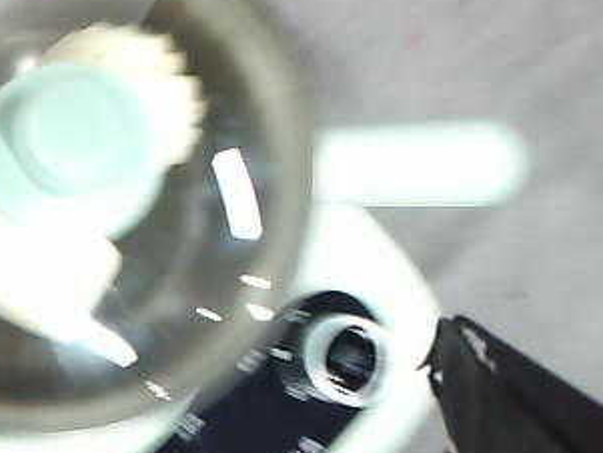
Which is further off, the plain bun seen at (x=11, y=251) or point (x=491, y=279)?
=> Point (x=491, y=279)
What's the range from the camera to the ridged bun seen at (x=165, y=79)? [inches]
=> 10.4 in
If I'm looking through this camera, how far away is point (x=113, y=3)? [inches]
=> 10.4 in
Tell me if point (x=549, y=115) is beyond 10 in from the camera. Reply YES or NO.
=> YES
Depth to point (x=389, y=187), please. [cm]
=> 31.1 cm
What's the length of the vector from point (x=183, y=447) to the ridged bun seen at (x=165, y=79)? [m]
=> 0.145 m
